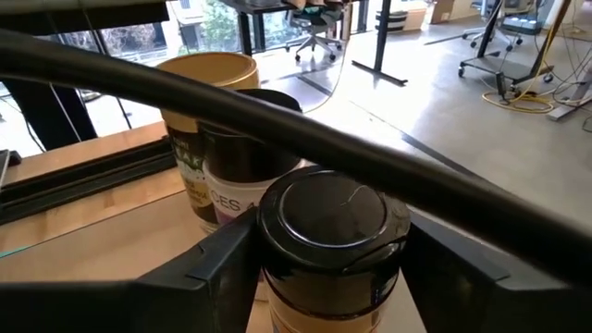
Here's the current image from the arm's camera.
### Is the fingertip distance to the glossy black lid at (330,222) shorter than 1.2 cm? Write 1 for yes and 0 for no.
0

